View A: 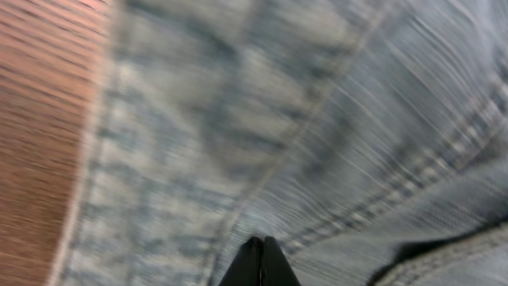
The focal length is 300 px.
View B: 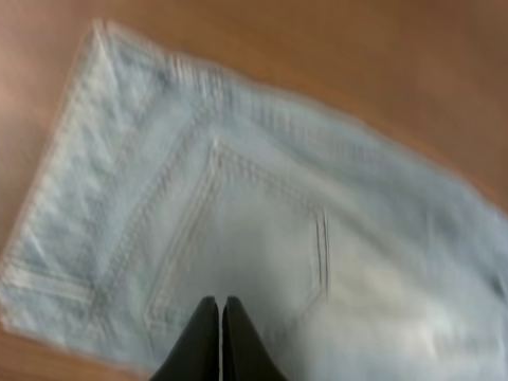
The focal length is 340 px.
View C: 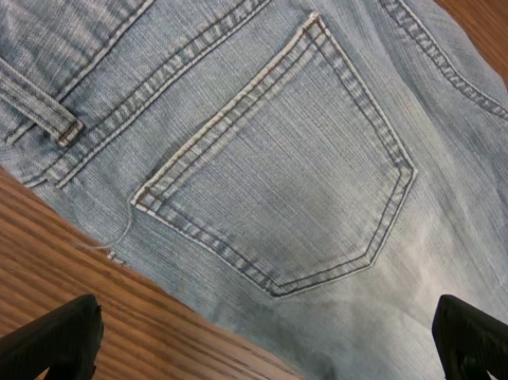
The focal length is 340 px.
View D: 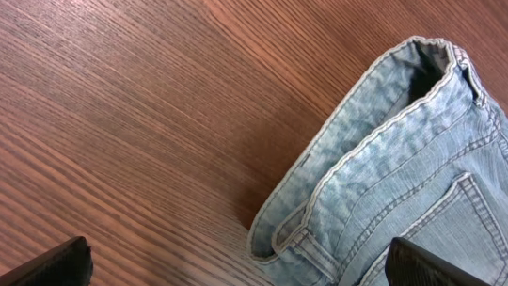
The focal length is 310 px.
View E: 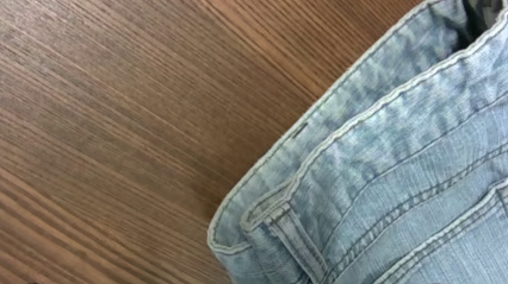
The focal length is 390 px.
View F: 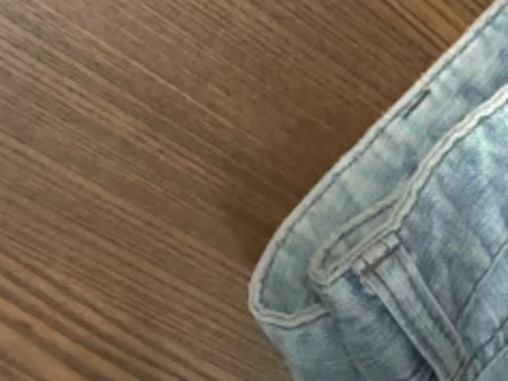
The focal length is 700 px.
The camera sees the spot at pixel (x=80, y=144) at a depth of 0.20 m.
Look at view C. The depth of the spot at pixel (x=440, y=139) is 0.24 m.
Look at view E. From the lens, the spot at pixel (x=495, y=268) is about 0.23 m away.
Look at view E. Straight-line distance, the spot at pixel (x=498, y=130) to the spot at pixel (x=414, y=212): 0.07 m.
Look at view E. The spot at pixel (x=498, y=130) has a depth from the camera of 0.23 m.
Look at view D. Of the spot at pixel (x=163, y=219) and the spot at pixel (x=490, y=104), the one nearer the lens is the spot at pixel (x=163, y=219).
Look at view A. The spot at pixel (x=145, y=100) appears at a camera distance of 0.10 m.
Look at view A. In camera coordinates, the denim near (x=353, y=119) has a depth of 0.11 m.
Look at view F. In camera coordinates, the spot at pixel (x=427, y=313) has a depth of 0.19 m.
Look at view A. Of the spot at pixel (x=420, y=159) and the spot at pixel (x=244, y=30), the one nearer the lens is the spot at pixel (x=244, y=30).
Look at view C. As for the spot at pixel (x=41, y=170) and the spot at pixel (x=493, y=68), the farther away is the spot at pixel (x=493, y=68).
